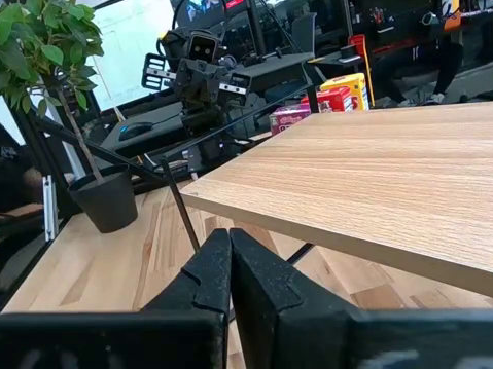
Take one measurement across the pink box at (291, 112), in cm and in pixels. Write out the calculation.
Real size ≈ 6.7 cm
Edges: (270, 125), (308, 104)
Size in pixels = √((308 − 270)² + (125 − 104)²) = 43 px
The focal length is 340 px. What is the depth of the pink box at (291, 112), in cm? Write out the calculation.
Depth = focal length × real size / size in pixels = 340 × 6.7 / 43 = 53.0 cm
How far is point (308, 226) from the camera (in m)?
0.177
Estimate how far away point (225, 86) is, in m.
0.576
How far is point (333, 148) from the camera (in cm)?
26.4
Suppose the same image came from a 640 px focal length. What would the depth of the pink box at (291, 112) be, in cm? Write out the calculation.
Depth = focal length × real size / size in pixels = 640 × 6.7 / 43 = 99.7 cm
